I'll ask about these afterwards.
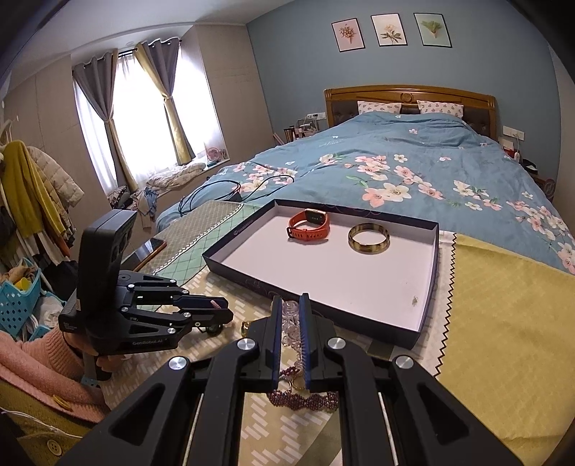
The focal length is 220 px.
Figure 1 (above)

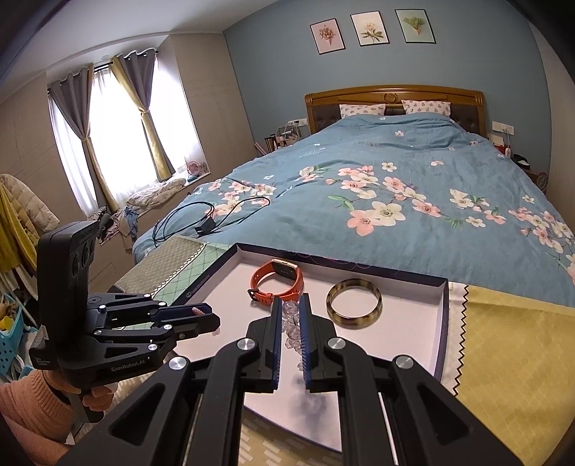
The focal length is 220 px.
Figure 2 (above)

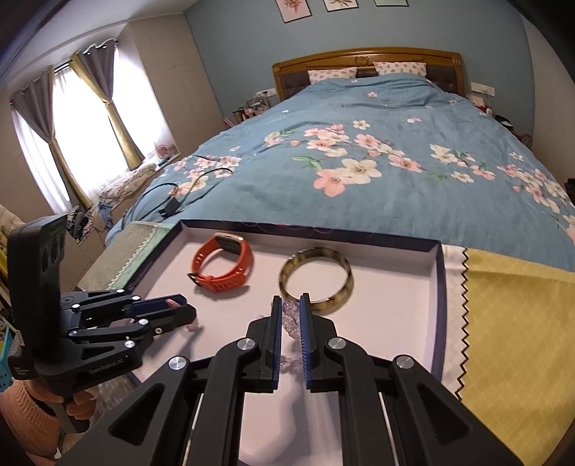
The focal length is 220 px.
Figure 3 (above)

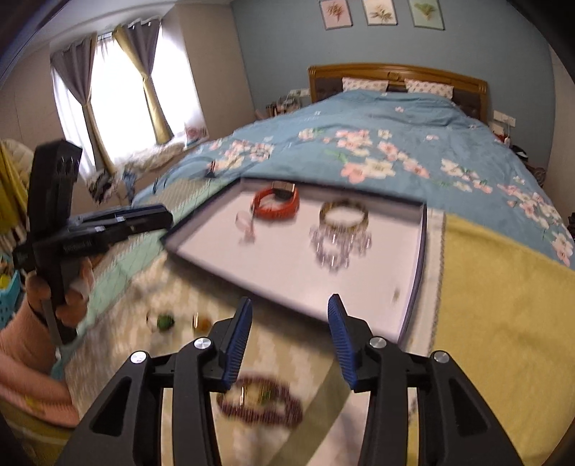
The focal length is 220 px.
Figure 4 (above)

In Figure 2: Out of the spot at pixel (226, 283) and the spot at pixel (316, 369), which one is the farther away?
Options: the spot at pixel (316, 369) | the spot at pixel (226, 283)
the spot at pixel (226, 283)
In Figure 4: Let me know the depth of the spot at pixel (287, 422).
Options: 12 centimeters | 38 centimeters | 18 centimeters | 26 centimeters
12 centimeters
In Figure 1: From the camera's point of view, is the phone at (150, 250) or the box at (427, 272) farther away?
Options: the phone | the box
the phone
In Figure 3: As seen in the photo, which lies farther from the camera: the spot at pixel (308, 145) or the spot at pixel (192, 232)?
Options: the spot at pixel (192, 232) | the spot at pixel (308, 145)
the spot at pixel (308, 145)
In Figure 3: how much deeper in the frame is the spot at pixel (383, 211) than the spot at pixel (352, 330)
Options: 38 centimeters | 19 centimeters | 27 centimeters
19 centimeters
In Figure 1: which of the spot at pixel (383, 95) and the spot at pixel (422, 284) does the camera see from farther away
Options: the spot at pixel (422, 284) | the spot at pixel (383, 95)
the spot at pixel (383, 95)
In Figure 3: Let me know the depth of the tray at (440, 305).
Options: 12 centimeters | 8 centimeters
12 centimeters
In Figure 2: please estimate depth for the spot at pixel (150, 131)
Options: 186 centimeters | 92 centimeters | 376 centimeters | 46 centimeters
186 centimeters
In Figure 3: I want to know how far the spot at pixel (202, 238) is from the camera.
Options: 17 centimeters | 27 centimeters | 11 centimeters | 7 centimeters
27 centimeters
